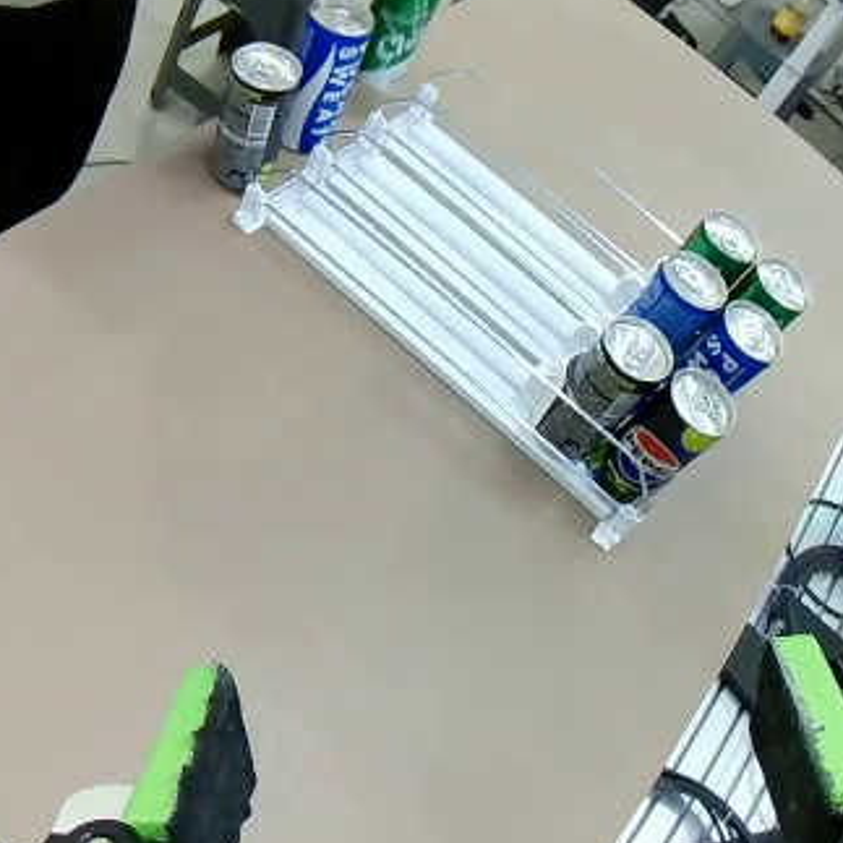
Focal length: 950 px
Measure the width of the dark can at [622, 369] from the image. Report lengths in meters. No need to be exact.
0.05 meters
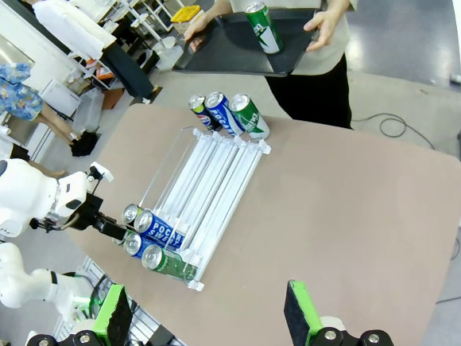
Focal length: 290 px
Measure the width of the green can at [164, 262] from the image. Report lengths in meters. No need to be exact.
0.05 meters
